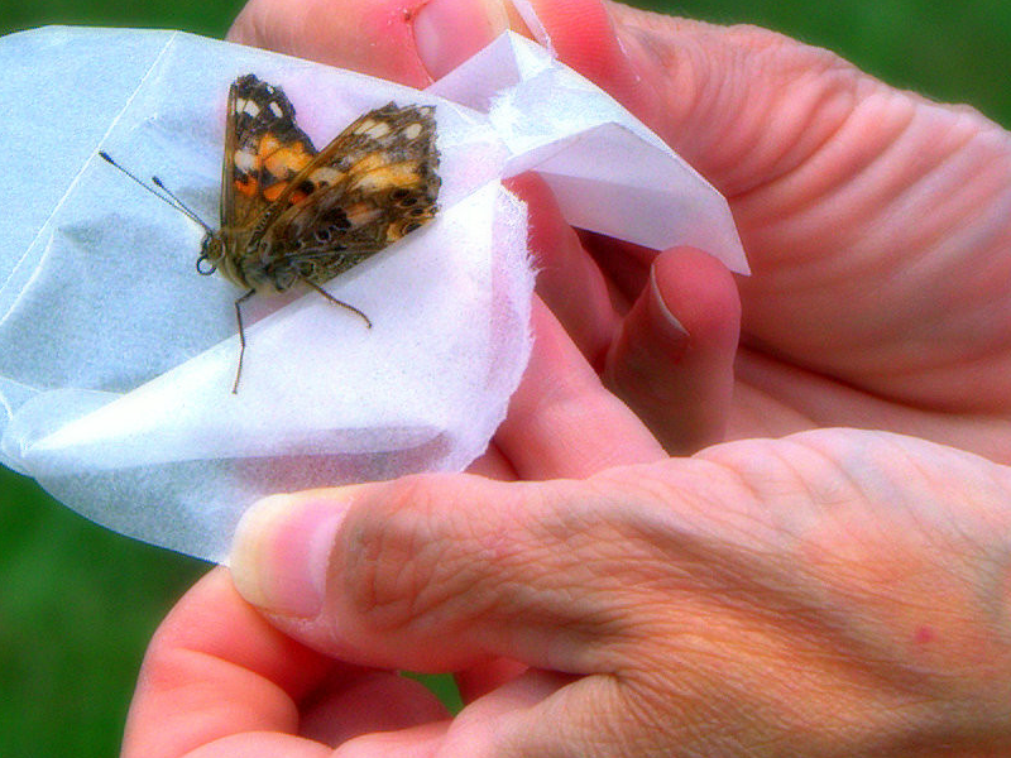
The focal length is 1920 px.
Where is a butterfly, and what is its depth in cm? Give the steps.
Position in the image: (310, 193)
Opposite edges: (204, 231), (436, 150)
Span in the image = √((436 - 204)² + (231 - 150)²) = 246 px
Real span ≈ 3.7 cm
Depth = focal length · real span / span in the image = 1920 · 3.7 / 246 = 28.9 cm
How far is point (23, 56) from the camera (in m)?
0.317
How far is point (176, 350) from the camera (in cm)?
29.4
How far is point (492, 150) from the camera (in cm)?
29.1
